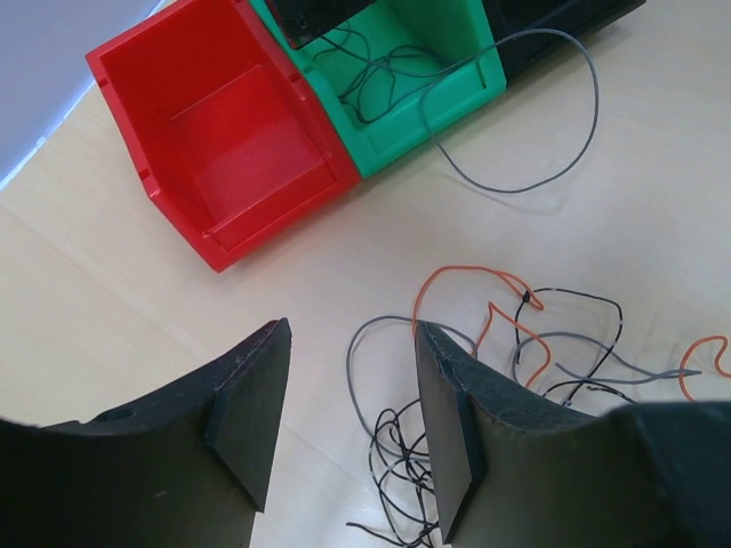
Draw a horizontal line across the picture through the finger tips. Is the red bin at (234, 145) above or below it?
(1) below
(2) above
(2)
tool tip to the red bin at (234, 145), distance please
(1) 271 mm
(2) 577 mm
(1)
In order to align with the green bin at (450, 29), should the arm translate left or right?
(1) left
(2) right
(2)
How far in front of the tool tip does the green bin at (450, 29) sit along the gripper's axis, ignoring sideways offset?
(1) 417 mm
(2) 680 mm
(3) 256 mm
(3)
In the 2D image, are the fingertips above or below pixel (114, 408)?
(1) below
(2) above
(2)
